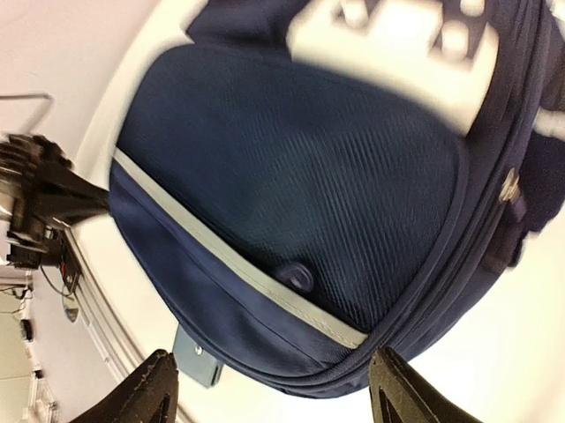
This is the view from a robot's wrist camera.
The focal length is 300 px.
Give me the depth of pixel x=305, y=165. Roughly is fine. The z-distance from the camera to pixel x=305, y=165 is 13 cm.
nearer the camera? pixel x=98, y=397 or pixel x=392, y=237 From the camera's viewpoint, the closer of pixel x=98, y=397 and pixel x=392, y=237 is pixel x=392, y=237.
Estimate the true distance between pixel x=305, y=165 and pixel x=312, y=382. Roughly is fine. As the crow flies, pixel x=305, y=165 to pixel x=312, y=382 is 10 cm.
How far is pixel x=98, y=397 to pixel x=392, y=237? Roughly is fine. A straight line from pixel x=98, y=397 to pixel x=392, y=237 would be 66 cm long.
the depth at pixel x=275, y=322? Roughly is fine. The estimated depth of pixel x=275, y=322 from the camera is 14 cm.
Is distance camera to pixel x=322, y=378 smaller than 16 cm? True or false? True
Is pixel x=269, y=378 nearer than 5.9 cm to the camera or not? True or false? False
